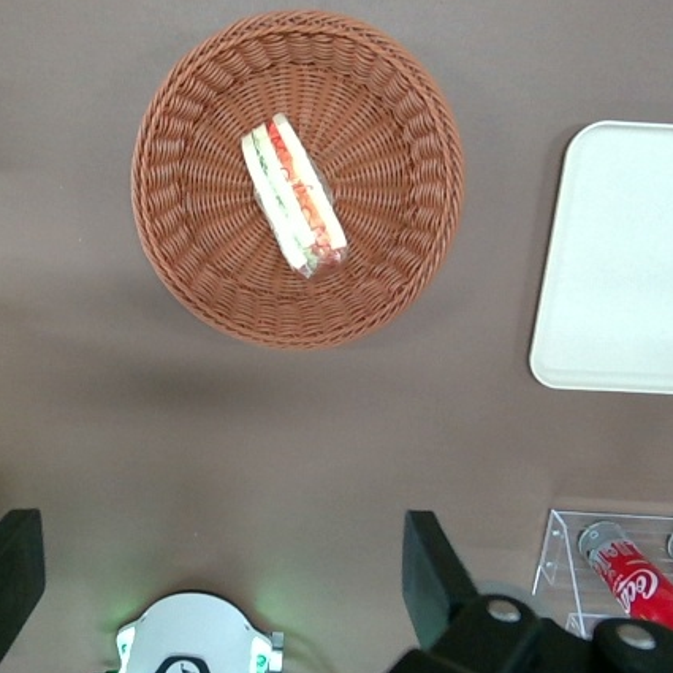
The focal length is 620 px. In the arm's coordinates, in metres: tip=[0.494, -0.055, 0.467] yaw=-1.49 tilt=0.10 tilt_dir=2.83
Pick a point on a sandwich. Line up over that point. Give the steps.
Sandwich: pixel (295, 200)
Spot straight below the gripper: (275, 259)
Error right in the image ≈ 0.020 m
Error up in the image ≈ 0.063 m
Image right, in the arm's axes = (cos(yaw), sin(yaw)) = (cos(-1.49), sin(-1.49)) = (0.081, -0.997)
Image up, in the arm's axes = (-sin(yaw), cos(yaw)) = (0.997, 0.081)
Move = error right × image right + error up × image up = 0.020 × (0.081, -0.997) + 0.063 × (0.997, 0.081) = (0.064, -0.015) m
Goal = tip + move = (0.494, -0.055) + (0.064, -0.015) = (0.558, -0.070) m
Distance to move = √(0.064² + (-0.015)²) = 0.066 m
Already lined up (within 0.02 m)? 0.066 ≥ 0.02, so no
